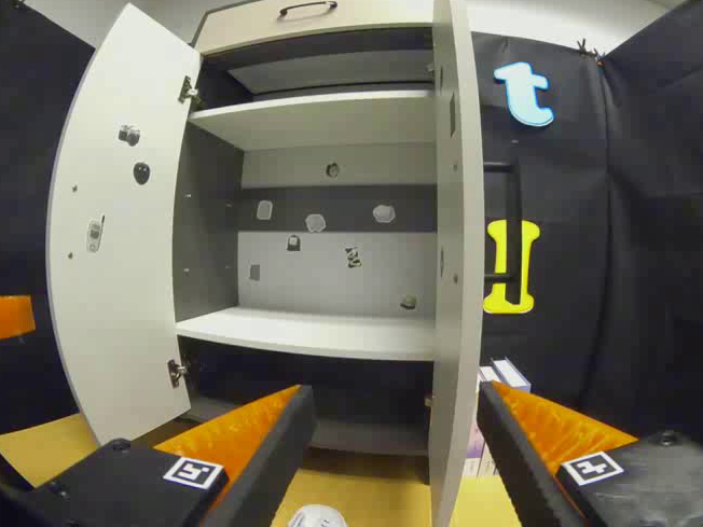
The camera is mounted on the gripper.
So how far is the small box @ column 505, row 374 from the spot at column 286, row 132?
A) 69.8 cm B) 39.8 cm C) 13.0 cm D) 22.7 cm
A
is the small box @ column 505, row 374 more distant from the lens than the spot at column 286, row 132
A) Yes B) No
B
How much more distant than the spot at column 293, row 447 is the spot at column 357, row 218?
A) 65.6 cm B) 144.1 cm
A
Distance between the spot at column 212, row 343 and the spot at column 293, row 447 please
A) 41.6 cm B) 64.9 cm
B
